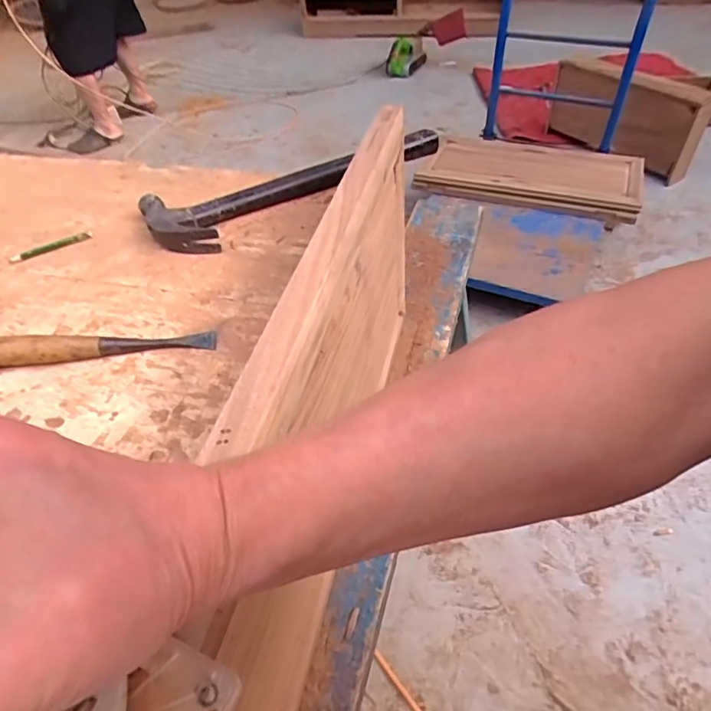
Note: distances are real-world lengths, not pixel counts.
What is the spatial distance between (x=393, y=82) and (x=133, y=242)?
2.284 meters

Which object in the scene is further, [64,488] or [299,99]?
[299,99]

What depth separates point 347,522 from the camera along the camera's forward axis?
0.563 feet

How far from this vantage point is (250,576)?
0.521 feet

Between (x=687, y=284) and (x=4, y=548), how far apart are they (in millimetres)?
246

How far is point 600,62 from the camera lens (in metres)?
1.974

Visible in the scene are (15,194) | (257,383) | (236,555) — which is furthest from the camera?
(15,194)

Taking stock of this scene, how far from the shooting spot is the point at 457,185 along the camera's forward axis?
169.1 cm

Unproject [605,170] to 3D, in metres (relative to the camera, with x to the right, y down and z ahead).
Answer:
(0.811, -0.600, 1.652)

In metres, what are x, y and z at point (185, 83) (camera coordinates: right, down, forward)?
(-0.847, -1.349, 2.531)

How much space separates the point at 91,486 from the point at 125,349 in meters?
0.374

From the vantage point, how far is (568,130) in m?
2.177

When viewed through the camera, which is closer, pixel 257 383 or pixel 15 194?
pixel 257 383

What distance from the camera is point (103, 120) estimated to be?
2326mm

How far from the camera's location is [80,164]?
750mm

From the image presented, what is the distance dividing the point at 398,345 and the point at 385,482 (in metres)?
0.624

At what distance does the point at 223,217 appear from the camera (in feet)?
2.015

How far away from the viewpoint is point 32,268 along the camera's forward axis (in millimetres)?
581

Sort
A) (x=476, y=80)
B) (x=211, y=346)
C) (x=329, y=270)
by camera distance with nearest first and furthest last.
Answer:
(x=329, y=270) → (x=211, y=346) → (x=476, y=80)

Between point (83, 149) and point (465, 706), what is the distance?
2487mm

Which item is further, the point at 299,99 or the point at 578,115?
the point at 299,99

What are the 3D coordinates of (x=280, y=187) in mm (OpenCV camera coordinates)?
(-94, -210, 636)

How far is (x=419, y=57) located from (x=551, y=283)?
175.3 cm
